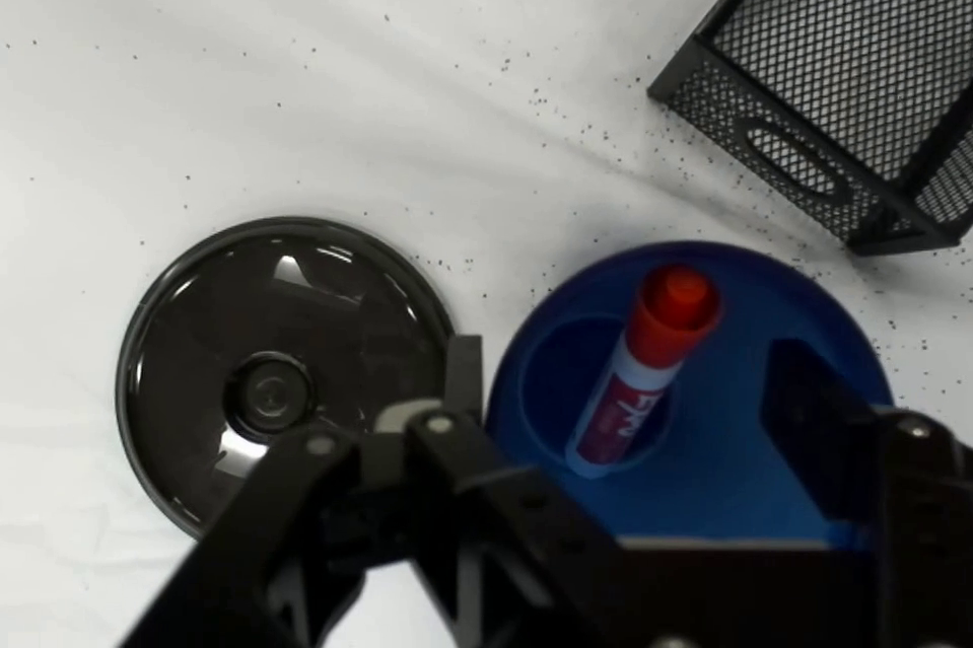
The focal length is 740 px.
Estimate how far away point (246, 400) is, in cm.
25.8
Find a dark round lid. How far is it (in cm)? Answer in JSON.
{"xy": [191, 375], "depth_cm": 25.9}
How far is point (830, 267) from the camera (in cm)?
26.3
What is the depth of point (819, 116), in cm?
27.1
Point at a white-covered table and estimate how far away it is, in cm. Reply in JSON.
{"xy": [29, 293], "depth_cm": 26.5}
